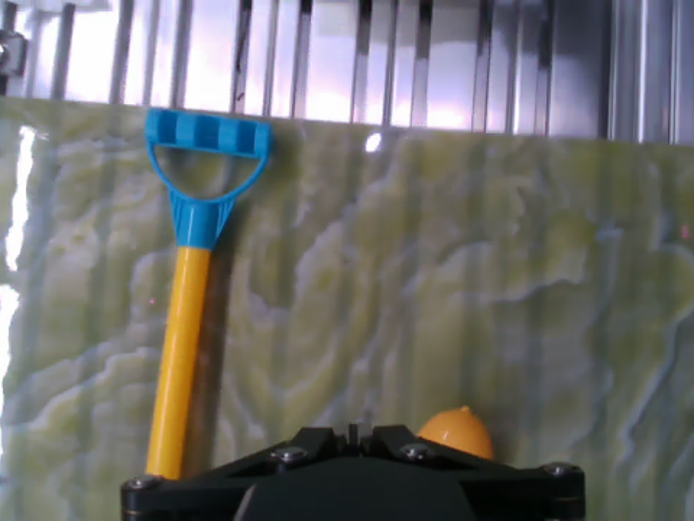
(1) From where this photo was taken, how far away is the spot at x=49, y=62? (Unit: m)
Solution: 0.438 m
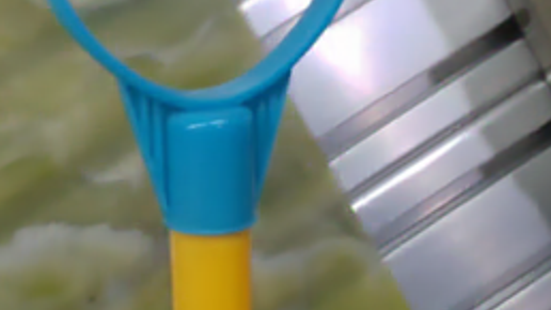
(2) From where this photo was taken, how far away is the spot at x=507, y=229? (Unit: m)
Solution: 0.351 m
